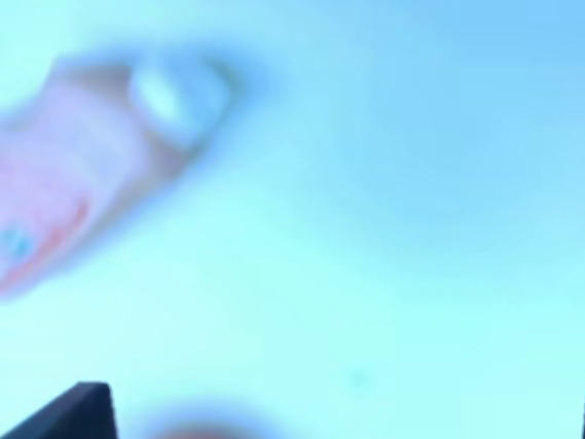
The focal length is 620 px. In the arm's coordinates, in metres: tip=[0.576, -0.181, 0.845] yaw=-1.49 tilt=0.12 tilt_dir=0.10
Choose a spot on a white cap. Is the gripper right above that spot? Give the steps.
White cap: pixel (181, 95)
Going straight down, the gripper lands at: (340, 254)
Gap right in the picture ≈ -0.056 m
Gap up in the picture ≈ 0.057 m
Picture right, in the arm's axes = (cos(yaw), sin(yaw)) = (cos(-1.49), sin(-1.49)) = (0.081, -0.997)
Picture up, in the arm's axes = (-sin(yaw), cos(yaw)) = (0.997, 0.081)
Move = gap right × picture right + gap up × picture up = -0.056 × (0.081, -0.997) + 0.057 × (0.997, 0.081) = (0.052, 0.060) m
Goal = tip + move = (0.576, -0.181) + (0.052, 0.060) = (0.628, -0.121) m
Distance to move = √(0.052² + 0.060²) = 0.079 m
Lined up (within 0.02 m)? 0.079 ≥ 0.02, so no
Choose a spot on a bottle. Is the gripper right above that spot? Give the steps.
Bottle: pixel (110, 131)
Going straight down, the gripper lands at: (340, 254)
Gap right in the picture ≈ -0.081 m
Gap up in the picture ≈ 0.044 m
Picture right, in the arm's axes = (cos(yaw), sin(yaw)) = (cos(-1.49), sin(-1.49)) = (0.081, -0.997)
Picture up, in the arm's axes = (-sin(yaw), cos(yaw)) = (0.997, 0.081)
Move = gap right × picture right + gap up × picture up = -0.081 × (0.081, -0.997) + 0.044 × (0.997, 0.081) = (0.037, 0.084) m
Goal = tip + move = (0.576, -0.181) + (0.037, 0.084) = (0.613, -0.097) m
Distance to move = √(0.037² + 0.084²) = 0.092 m
Lined up (within 0.02 m)? 0.092 ≥ 0.02, so no
